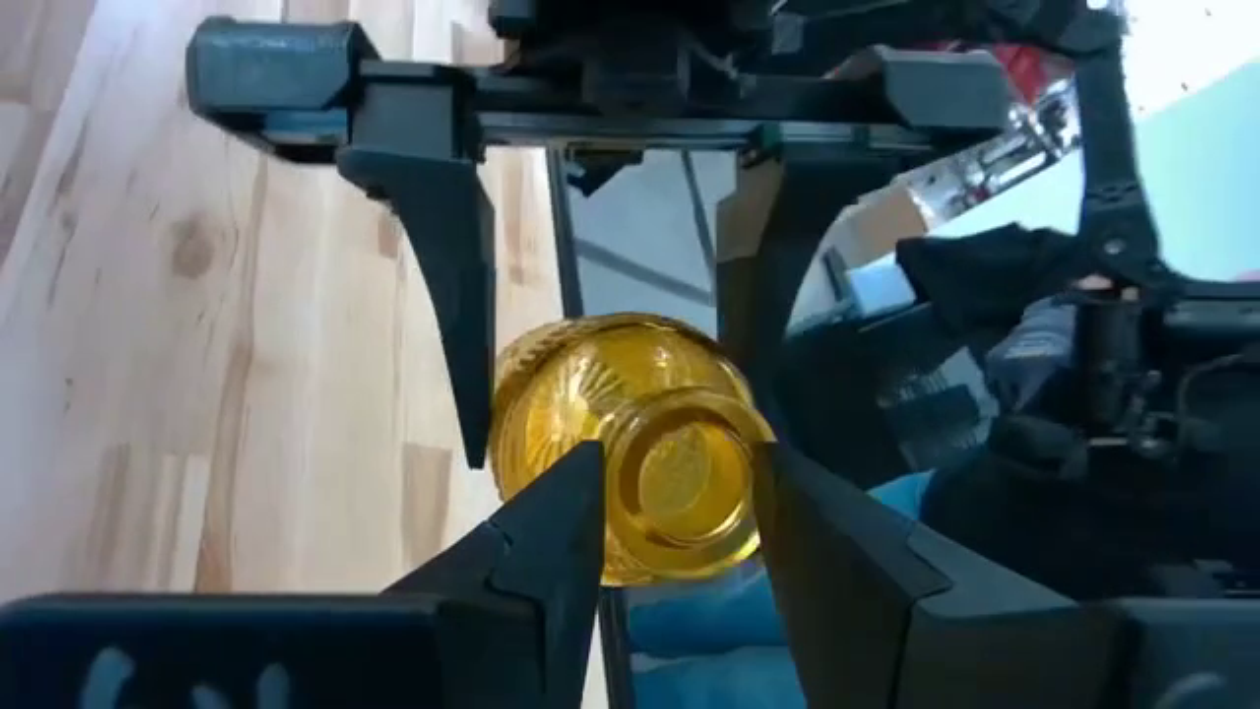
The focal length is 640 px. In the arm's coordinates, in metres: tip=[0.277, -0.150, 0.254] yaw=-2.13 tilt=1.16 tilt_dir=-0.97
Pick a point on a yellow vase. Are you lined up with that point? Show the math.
Yellow vase: pixel (623, 381)
Spot straight below the gripper: (691, 471)
Offset right in the picture ≈ -0.005 m
Offset up in the picture ≈ 0.023 m
Picture right, in the arm's axes = (cos(yaw), sin(yaw)) = (cos(-2.13), sin(-2.13)) = (-0.531, -0.848)
Picture up, in the arm's axes = (-sin(yaw), cos(yaw)) = (0.848, -0.531)
Move = offset right × picture right + offset up × picture up = -0.005 × (-0.531, -0.848) + 0.023 × (0.848, -0.531) = (0.022, -0.008) m
Goal = tip + move = (0.277, -0.150) + (0.022, -0.008) = (0.299, -0.158) m
Length of the move = √(0.022² + (-0.008)²) = 0.023 m
Lined up (within 0.02 m)? 0.023 ≥ 0.02, so no
